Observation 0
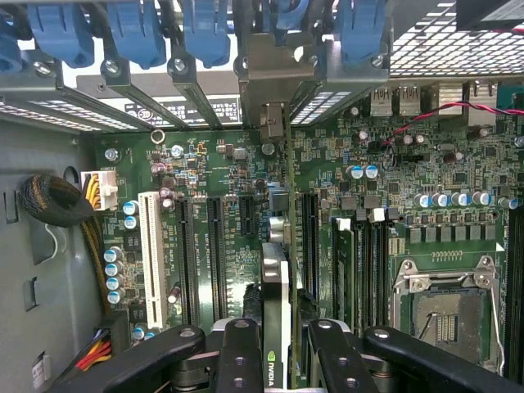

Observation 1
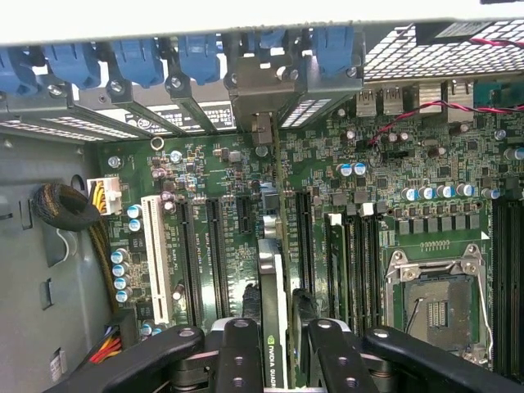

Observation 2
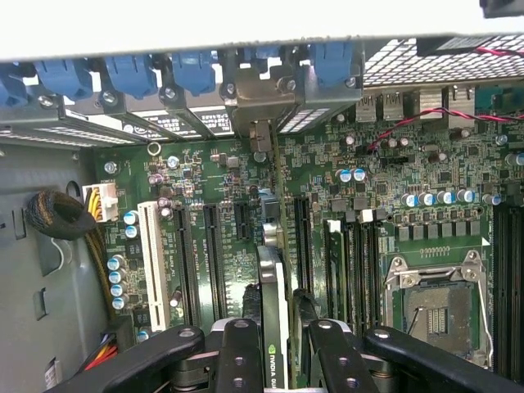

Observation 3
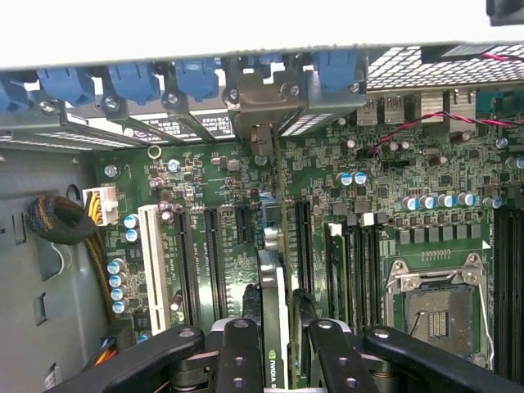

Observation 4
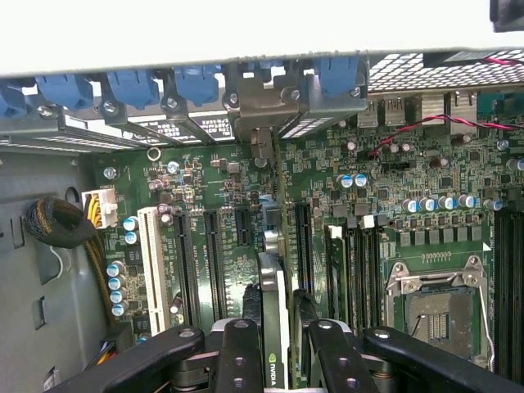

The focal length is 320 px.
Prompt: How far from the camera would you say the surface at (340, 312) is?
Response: The camera sees the surface at (340, 312) at a depth of 9.0 inches.

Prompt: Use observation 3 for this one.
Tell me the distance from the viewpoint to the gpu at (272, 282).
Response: The gpu at (272, 282) has a depth from the camera of 5.2 inches.

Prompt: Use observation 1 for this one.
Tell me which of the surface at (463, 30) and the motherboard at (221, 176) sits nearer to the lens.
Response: Looking at the surface at (463, 30) and the motherboard at (221, 176), the camera sits closer to the surface at (463, 30).

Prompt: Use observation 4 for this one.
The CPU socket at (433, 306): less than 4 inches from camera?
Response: no

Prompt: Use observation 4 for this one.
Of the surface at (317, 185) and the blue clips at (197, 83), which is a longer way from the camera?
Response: Comparing how far the surface at (317, 185) and the blue clips at (197, 83) are from the camera, the farther is the surface at (317, 185).

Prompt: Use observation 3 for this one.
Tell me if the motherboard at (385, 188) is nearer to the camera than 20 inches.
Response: yes

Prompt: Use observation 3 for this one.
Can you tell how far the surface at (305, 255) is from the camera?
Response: The distance from the camera to the surface at (305, 255) is 8.8 inches.

